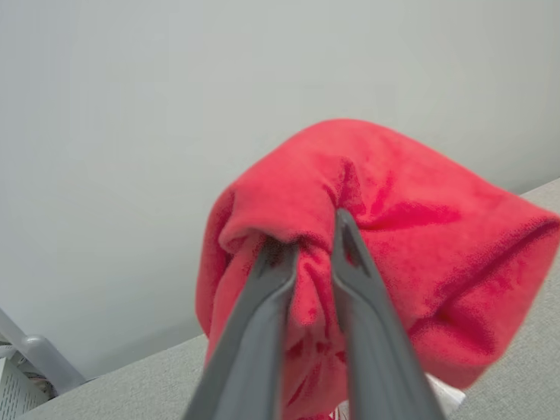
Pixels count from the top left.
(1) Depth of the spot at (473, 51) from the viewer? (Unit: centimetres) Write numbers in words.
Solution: Fifty-eight centimetres
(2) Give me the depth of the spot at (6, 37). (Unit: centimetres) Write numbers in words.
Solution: Forty-one centimetres
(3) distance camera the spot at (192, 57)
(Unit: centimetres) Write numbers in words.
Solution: Forty-seven centimetres
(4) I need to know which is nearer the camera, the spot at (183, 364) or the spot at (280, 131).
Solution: The spot at (183, 364)
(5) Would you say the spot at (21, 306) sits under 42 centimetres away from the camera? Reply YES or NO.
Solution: NO
